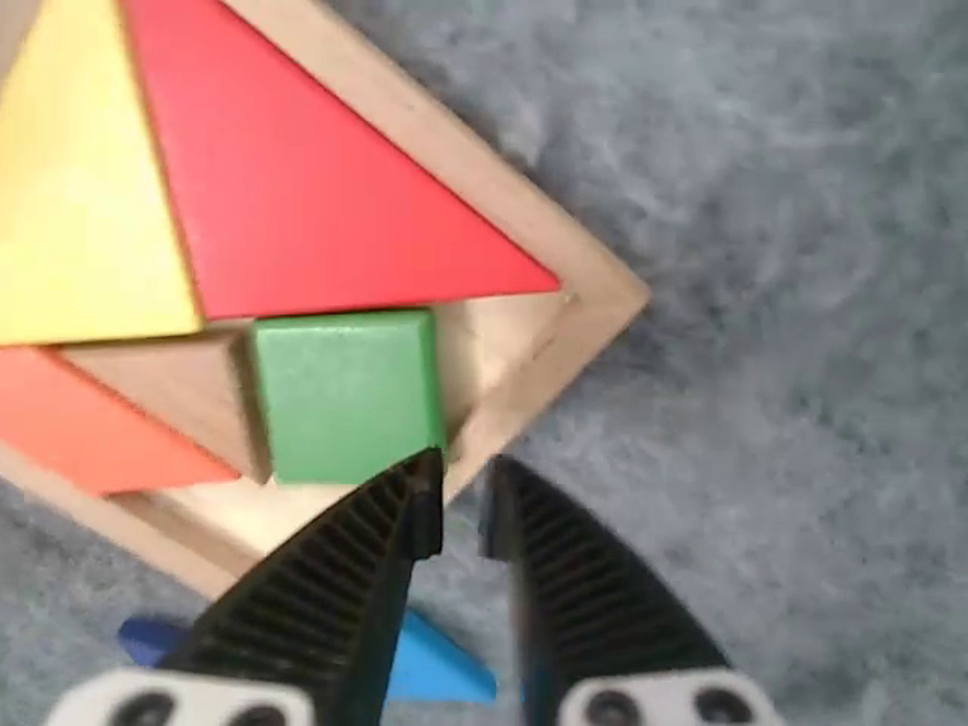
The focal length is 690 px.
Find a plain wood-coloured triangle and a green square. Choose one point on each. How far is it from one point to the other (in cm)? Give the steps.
Plain wood-coloured triangle: at (174, 386), depth ≈ 14.4 cm
Green square: at (350, 397), depth ≈ 14.1 cm
Difference across the image ≈ 3.7 cm
Depth difference = 14.4 − 14.1 = 0.3 cm
Straight-line distance = √(difference across the image² + depth difference²) = √(3.7² + 0.3²) = 3.7 cm
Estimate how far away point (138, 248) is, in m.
0.131
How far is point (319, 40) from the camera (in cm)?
11.8
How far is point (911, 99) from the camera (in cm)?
12.7
